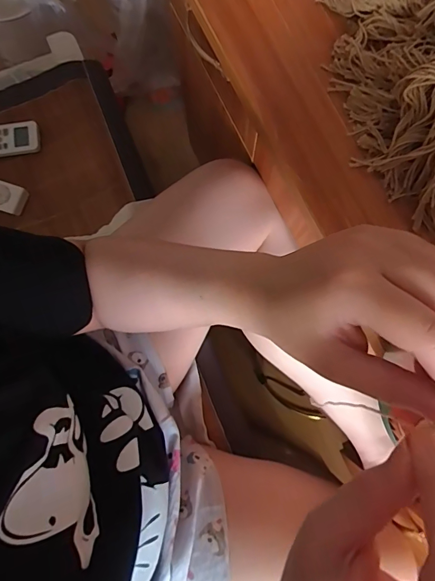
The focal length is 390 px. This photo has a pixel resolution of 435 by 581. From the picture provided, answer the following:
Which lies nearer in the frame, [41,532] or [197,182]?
[41,532]

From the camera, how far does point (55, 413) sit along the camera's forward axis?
0.320 meters

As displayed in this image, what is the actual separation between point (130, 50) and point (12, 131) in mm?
321

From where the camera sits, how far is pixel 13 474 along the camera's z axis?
0.277 meters

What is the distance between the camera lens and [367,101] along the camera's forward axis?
0.337 metres

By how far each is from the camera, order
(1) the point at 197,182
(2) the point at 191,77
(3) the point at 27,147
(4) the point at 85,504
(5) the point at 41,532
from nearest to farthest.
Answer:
(5) the point at 41,532, (4) the point at 85,504, (1) the point at 197,182, (3) the point at 27,147, (2) the point at 191,77

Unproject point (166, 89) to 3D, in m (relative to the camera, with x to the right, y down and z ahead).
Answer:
(-0.131, -0.512, 0.964)

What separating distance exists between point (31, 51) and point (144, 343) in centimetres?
65.4

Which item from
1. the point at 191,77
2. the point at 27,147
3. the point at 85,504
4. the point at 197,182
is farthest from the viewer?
the point at 191,77

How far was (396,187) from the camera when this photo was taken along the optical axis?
0.330 m

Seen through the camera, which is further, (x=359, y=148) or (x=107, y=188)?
(x=107, y=188)

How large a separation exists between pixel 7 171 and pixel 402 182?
2.078 feet

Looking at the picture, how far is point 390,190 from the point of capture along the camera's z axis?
0.332 m

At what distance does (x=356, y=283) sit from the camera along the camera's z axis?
183mm

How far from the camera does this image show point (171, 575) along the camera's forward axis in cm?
45.4

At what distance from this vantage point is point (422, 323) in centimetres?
16.9

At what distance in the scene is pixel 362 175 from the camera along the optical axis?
0.336m

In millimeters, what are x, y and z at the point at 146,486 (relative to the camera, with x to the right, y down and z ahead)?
(-75, 205, 438)

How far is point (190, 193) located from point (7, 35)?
0.554 meters

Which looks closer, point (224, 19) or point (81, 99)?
point (224, 19)

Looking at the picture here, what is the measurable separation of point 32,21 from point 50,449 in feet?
2.485

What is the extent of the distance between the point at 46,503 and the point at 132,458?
0.324 ft

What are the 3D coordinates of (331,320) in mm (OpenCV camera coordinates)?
(56, 14, 195)
